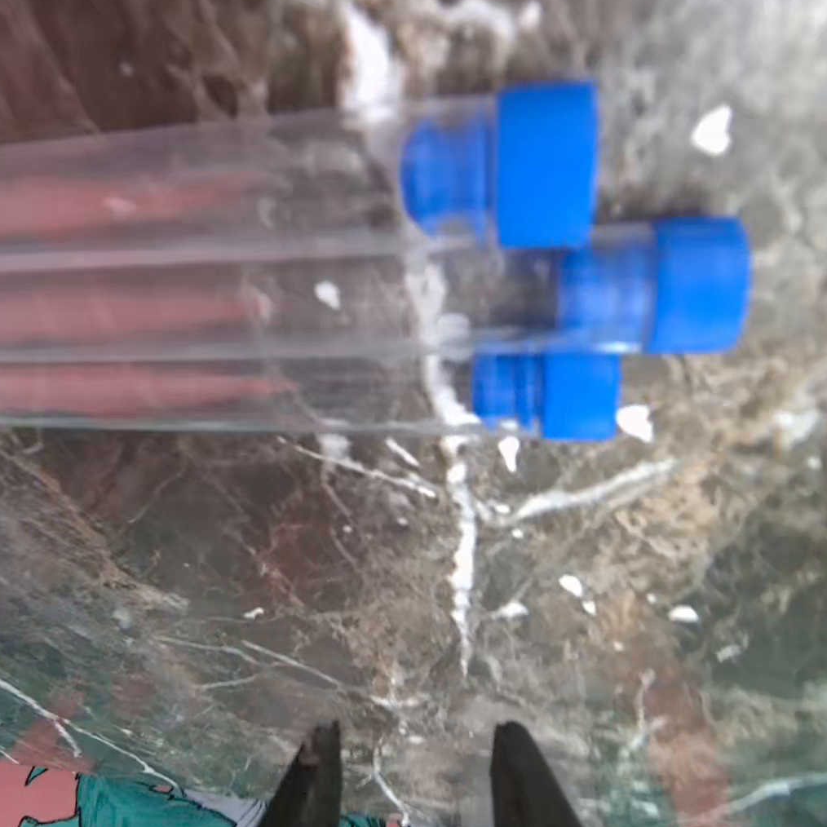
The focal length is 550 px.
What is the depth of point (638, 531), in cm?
11.9
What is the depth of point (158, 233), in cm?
8.2
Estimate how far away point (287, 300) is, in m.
0.088
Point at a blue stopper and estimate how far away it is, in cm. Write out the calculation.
Pixel: (703, 245)
Endpoints: (657, 283), (749, 289)
Apparent span = √((749 − 657)² + (289 − 283)²) = 92 px
Real span ≈ 1.0 cm
Distance = focal length × real span ÷ apparent span = 550 × 1.0 ÷ 92 = 6.0 cm
